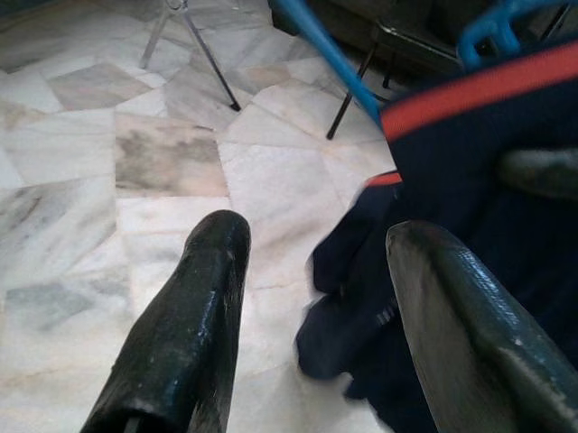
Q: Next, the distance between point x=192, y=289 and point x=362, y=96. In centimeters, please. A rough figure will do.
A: ~17 cm.
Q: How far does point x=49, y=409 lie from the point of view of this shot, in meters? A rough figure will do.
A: ~0.68 m.
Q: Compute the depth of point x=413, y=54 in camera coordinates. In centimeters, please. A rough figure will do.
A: ~91 cm.
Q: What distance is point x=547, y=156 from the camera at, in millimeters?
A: ~165 mm.
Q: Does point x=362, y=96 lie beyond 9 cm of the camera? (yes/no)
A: Yes.
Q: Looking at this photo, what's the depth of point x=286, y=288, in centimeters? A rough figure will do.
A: ~88 cm.
